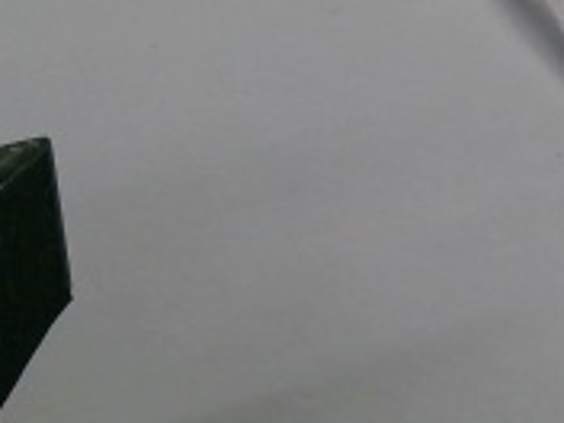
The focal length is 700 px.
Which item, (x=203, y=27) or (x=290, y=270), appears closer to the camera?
(x=290, y=270)

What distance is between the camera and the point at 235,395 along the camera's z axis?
149 mm

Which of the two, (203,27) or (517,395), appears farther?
(203,27)

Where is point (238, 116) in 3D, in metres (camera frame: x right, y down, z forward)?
(-0.012, -0.026, 0.193)

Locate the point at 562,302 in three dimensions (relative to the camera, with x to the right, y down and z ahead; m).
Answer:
(0.067, 0.022, 0.164)

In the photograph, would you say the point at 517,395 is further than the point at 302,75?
No

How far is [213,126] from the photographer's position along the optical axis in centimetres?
19.1

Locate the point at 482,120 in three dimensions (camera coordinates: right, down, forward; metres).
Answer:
(0.058, -0.026, 0.196)

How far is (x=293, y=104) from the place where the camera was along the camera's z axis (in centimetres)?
19.7

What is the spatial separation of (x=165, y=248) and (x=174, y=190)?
0.055 feet

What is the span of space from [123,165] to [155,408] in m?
0.064

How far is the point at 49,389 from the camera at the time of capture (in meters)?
0.148

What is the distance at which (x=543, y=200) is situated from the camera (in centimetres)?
18.1

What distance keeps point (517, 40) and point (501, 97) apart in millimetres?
28

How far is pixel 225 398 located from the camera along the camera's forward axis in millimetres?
149

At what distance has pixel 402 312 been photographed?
0.161 meters

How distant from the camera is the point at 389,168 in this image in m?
0.185

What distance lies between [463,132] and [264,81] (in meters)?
0.059

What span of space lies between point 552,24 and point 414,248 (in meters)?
0.104

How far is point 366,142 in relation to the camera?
0.622 ft

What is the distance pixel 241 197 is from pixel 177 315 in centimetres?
3.5
